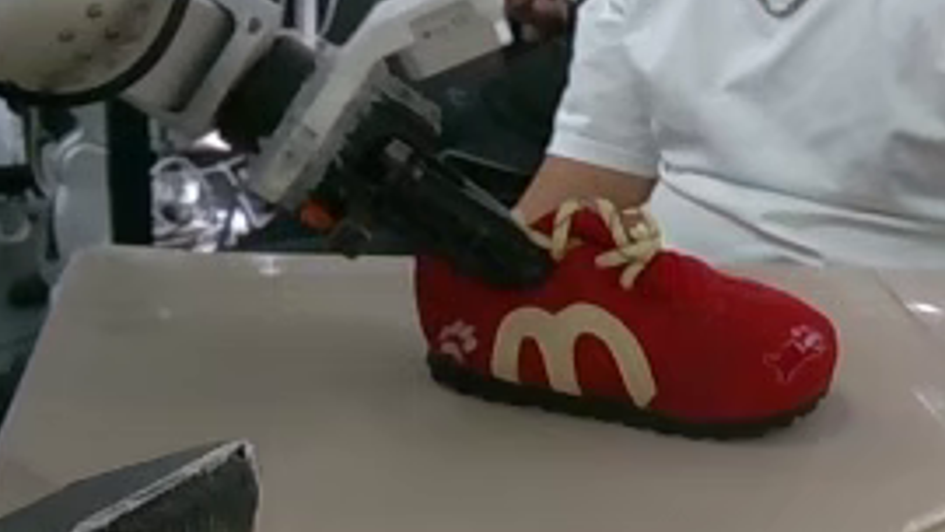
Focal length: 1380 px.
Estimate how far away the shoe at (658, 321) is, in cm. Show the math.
Real span ≈ 15.5 cm
Opposite edges: (419, 277), (835, 355)
Apparent span = √((835 − 419)² + (355 − 277)²) = 423 px
Depth = focal length × real span ÷ apparent span = 1380 × 15.5 ÷ 423 = 50.6 cm
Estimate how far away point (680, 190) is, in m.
0.963
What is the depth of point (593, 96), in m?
1.010
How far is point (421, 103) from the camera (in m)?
0.525
